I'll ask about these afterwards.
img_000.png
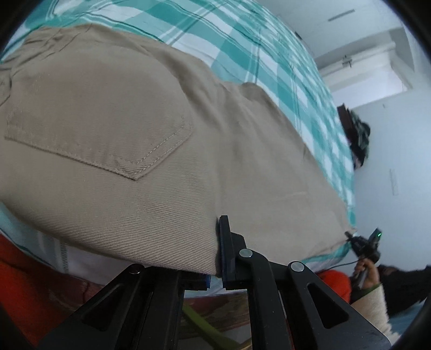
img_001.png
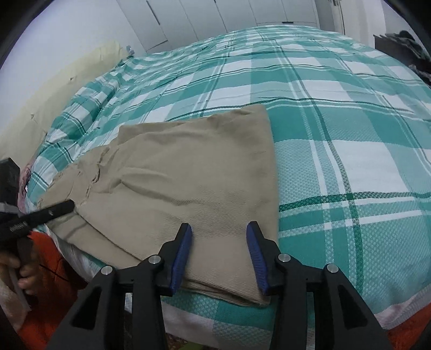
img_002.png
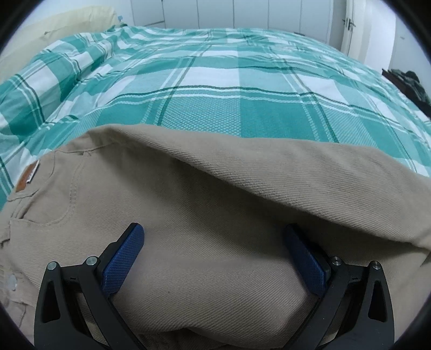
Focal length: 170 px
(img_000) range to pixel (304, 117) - 15.9 inches
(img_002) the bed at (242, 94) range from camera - 6.5 inches
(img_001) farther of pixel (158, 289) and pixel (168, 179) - Pixel (168, 179)
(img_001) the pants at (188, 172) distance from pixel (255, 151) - 2.7 inches
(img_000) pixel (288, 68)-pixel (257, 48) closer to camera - Pixel (257, 48)
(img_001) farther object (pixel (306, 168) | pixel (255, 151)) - Pixel (255, 151)
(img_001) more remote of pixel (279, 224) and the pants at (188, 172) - The pants at (188, 172)
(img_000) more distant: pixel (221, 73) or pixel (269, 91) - Pixel (269, 91)
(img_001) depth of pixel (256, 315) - 3.0 inches
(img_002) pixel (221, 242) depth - 3.5 inches
